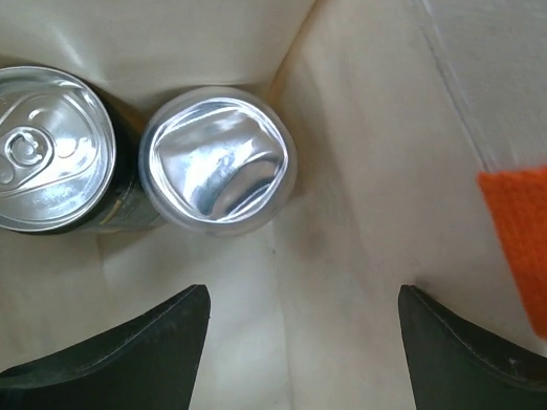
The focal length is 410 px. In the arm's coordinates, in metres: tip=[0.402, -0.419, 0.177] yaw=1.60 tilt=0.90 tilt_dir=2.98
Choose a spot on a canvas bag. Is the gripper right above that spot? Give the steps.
Canvas bag: pixel (292, 406)
Going straight down, the gripper lands at: (263, 270)
Gap right in the picture ≈ 0.021 m
Gap up in the picture ≈ -0.101 m
Picture right, in the arm's axes = (cos(yaw), sin(yaw)) = (cos(1.60), sin(1.60)) = (-0.029, 1.000)
Picture up, in the arm's axes = (-sin(yaw), cos(yaw)) = (-1.000, -0.029)
Move = gap right × picture right + gap up × picture up = 0.021 × (-0.029, 1.000) + (-0.101) × (-1.000, -0.029) = (0.100, 0.024) m
Target = tip + move = (0.402, -0.419) + (0.100, 0.024) = (0.502, -0.395) m
Length of the move = √(0.100² + 0.024²) = 0.103 m
Lined up (within 0.02 m)? 0.103 ≥ 0.02, so no
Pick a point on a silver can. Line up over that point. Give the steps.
Silver can: pixel (218, 156)
Going straight down, the gripper lands at: (263, 270)
Gap right in the picture ≈ -0.030 m
Gap up in the picture ≈ 0.050 m
Picture right, in the arm's axes = (cos(yaw), sin(yaw)) = (cos(1.60), sin(1.60)) = (-0.029, 1.000)
Picture up, in the arm's axes = (-sin(yaw), cos(yaw)) = (-1.000, -0.029)
Move = gap right × picture right + gap up × picture up = -0.030 × (-0.029, 1.000) + 0.050 × (-1.000, -0.029) = (-0.049, -0.031) m
Target = tip + move = (0.402, -0.419) + (-0.049, -0.031) = (0.353, -0.450) m
Length of the move = √((-0.049)² + (-0.031)²) = 0.058 m
Lined up already (within 0.02 m)? 0.058 ≥ 0.02, so no
